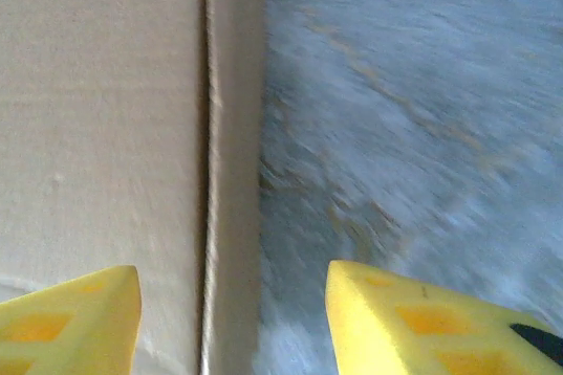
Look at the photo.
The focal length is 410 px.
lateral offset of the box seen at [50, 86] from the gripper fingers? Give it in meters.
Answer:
Best guess: 0.054 meters left.
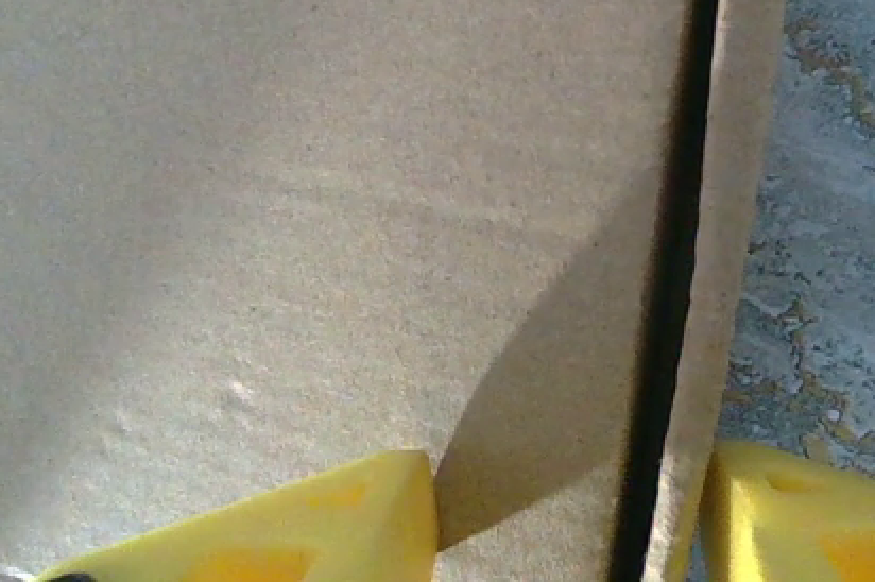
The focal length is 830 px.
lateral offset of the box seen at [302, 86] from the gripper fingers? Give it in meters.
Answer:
Best guess: 0.037 meters left.
